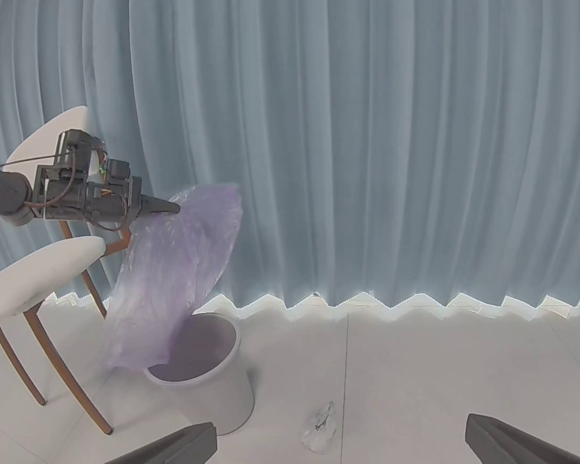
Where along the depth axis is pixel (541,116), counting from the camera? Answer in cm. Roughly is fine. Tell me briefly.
The z-distance from the camera to pixel (541,116) is 57 centimeters.
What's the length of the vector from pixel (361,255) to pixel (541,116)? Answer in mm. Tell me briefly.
Pixel (541,116) lies at a distance from pixel (361,255) of about 731 millimeters.
